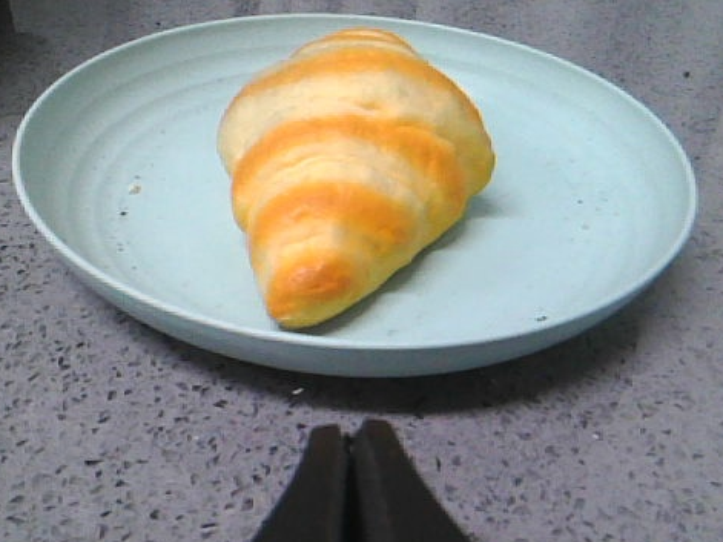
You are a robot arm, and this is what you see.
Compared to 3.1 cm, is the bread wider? Yes
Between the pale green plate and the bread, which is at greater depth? The pale green plate
